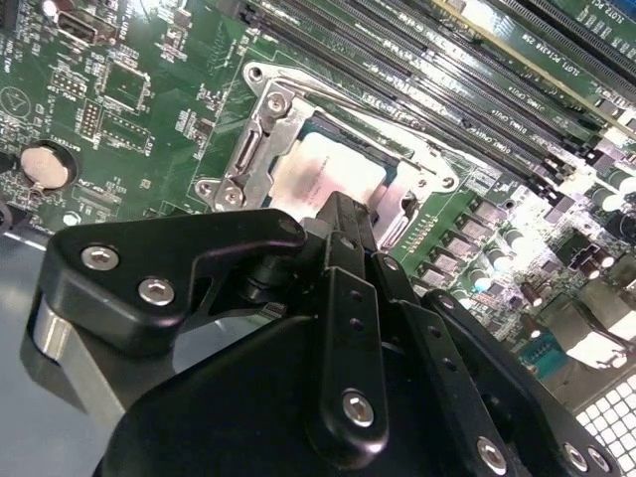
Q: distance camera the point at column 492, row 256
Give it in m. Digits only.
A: 0.192
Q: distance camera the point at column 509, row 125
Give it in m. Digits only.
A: 0.163
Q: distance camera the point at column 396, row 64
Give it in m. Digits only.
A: 0.152
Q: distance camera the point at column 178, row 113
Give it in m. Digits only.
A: 0.166
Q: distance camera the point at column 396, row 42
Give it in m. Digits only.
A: 0.148
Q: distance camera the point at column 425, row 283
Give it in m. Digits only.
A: 0.201
